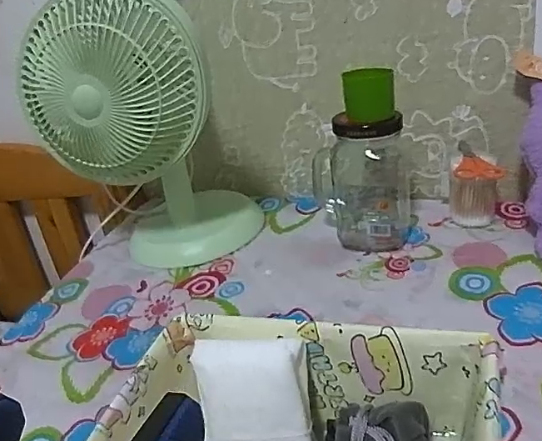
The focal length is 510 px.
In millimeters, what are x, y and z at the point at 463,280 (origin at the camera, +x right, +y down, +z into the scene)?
(180, 56, 457)

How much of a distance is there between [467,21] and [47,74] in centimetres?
45.0

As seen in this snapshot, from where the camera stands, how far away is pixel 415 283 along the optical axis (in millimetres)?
469

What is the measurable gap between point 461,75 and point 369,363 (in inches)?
16.10

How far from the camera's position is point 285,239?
590 millimetres

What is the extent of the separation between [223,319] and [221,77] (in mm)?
434

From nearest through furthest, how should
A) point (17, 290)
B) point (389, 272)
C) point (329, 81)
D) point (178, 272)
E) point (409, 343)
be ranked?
1. point (409, 343)
2. point (389, 272)
3. point (178, 272)
4. point (329, 81)
5. point (17, 290)

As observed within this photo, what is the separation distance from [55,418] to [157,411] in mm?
344

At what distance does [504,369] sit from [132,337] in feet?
1.09

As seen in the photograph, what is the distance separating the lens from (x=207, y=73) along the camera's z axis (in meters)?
0.46

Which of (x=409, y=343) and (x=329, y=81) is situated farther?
(x=329, y=81)

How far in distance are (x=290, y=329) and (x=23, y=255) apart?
2.625ft

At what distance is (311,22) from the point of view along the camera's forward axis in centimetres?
58.7

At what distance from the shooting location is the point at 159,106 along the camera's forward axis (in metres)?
0.46

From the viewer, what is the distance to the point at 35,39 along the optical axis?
0.45 meters

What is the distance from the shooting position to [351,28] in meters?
0.57

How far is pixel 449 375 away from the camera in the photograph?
261 mm

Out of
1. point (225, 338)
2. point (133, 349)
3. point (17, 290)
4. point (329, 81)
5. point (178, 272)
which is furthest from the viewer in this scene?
point (17, 290)

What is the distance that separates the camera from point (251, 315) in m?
0.47

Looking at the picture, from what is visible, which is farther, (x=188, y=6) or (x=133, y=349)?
(x=188, y=6)

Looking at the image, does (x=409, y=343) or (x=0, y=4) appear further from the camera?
(x=0, y=4)

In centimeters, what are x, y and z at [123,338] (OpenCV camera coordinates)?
(-14.5, 10.8, 47.1)

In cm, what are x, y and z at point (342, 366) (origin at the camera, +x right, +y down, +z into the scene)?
(3.9, 8.3, 28.3)
